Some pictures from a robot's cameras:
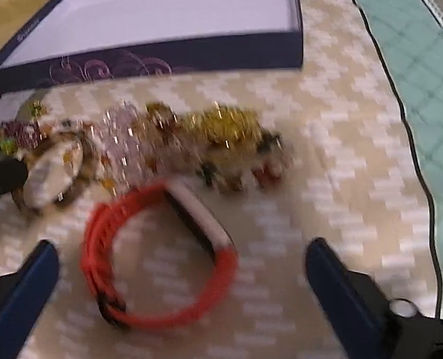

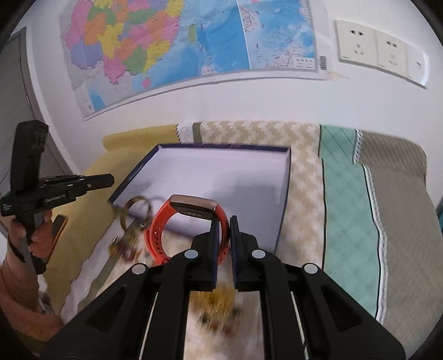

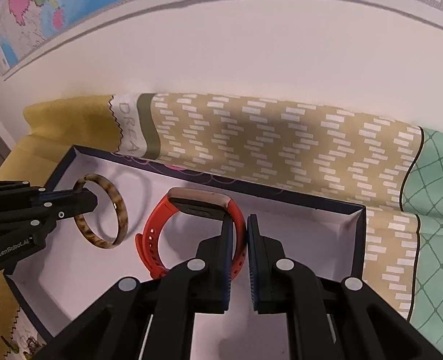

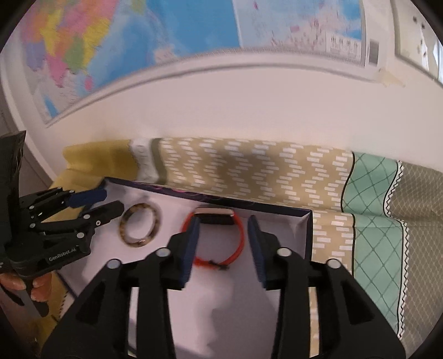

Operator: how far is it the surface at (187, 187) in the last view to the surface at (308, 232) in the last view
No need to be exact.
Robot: 19 centimeters.
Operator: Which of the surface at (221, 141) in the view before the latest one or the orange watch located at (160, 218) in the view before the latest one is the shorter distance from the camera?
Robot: The orange watch located at (160, 218) in the view before the latest one.
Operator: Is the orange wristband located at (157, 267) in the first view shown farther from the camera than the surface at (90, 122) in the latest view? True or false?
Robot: False.
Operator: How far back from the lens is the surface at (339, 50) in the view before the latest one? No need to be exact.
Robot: 13 centimeters.
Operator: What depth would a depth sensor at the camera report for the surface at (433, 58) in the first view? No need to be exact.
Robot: 19 centimeters.
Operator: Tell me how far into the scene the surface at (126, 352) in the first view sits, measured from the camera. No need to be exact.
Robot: 12 centimeters.
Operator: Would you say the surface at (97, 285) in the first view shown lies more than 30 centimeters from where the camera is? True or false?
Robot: False.
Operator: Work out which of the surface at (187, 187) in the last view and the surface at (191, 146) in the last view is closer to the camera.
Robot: The surface at (191, 146) in the last view.
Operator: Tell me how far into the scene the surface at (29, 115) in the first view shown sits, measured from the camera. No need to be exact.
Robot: 23 centimeters.
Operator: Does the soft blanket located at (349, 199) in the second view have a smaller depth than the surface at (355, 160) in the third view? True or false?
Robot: False.
